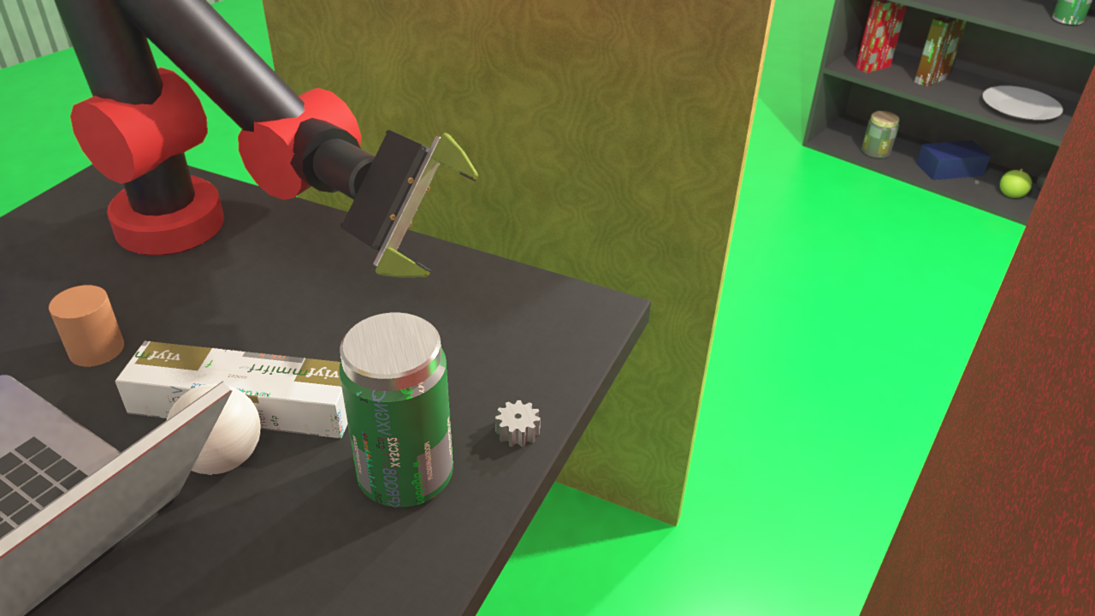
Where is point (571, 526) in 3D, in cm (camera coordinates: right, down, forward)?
(3.9, 36.2, 148.3)

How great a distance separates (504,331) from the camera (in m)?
0.814

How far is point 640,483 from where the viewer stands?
1464 millimetres

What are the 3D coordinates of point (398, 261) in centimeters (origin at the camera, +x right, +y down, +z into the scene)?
(-12.3, -3.8, 73.5)

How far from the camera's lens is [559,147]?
115.3cm

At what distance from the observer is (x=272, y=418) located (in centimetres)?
70.3

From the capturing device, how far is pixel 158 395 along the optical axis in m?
0.704

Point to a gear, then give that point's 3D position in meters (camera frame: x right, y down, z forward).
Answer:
[517, 423], at (-0.023, 0.091, 0.701)

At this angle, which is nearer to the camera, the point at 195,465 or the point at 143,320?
the point at 195,465

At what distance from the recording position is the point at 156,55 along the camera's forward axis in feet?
9.503

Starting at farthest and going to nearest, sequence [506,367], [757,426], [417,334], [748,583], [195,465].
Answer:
[757,426], [748,583], [506,367], [195,465], [417,334]

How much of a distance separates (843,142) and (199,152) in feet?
5.818

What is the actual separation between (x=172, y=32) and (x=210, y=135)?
1824 millimetres

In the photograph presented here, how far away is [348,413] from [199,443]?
0.322 ft

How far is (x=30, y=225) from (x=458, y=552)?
0.618 meters

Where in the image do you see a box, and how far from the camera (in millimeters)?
(257,376), 706 millimeters

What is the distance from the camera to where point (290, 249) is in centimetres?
90.6

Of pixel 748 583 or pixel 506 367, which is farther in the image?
pixel 748 583

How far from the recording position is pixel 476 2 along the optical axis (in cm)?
108.4
